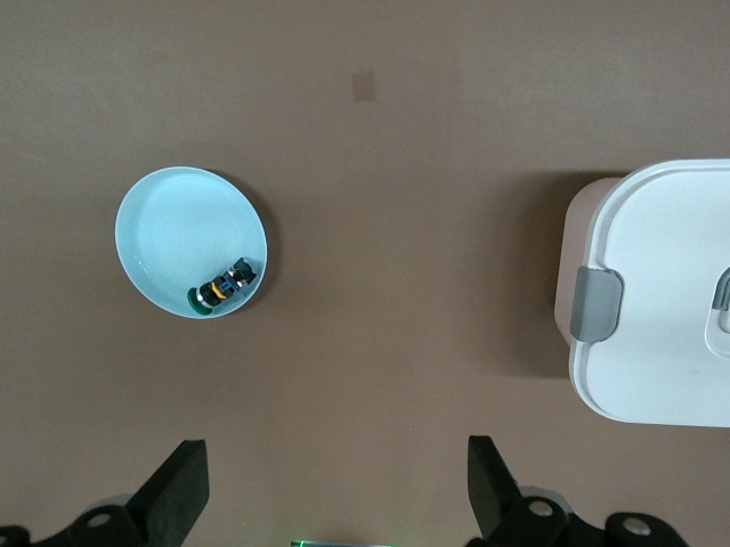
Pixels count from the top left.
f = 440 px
With respect to the fingers, the small black switch @ (222, 288) is located on the left.
In the wrist camera view, aligning the jaws with the box @ (667, 286) takes a move of 26.1 cm to the right and 3.7 cm up.
The camera sees the box @ (667, 286) at a depth of 36.7 cm.
